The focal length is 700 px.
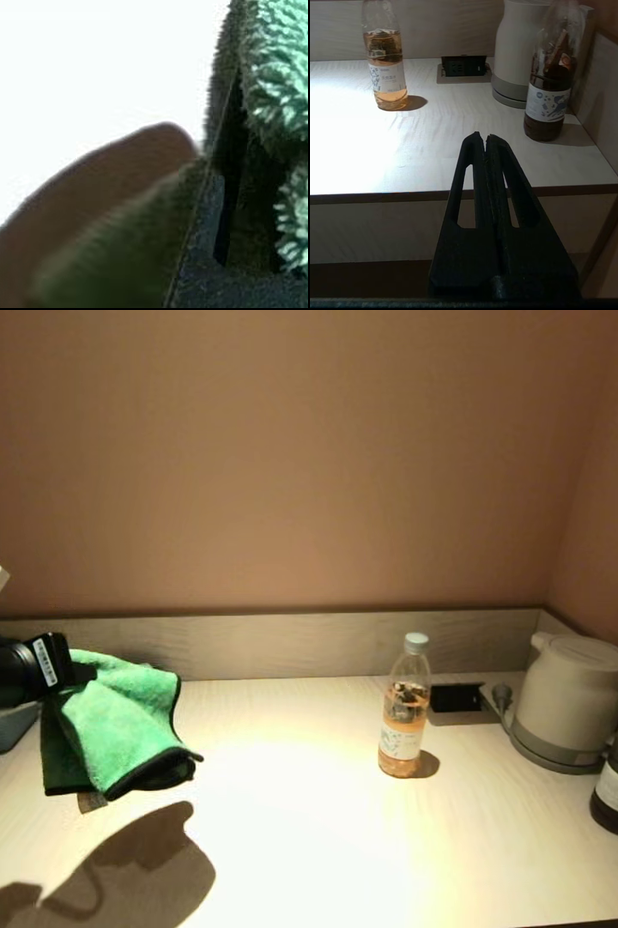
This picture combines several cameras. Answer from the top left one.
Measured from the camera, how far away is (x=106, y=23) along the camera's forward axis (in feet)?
1.284

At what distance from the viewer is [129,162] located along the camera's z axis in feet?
1.234

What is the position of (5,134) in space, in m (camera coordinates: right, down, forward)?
(-0.073, -0.011, 0.362)

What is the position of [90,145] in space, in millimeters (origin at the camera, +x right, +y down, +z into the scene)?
(-32, -5, 372)

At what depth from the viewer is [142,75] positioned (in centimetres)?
39.0

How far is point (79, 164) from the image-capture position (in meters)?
0.369

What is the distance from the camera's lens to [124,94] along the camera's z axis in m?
0.384

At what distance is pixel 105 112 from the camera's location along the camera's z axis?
379 millimetres

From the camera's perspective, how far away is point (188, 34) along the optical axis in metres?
0.403

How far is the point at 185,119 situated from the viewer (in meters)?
0.390

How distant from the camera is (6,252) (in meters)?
0.349
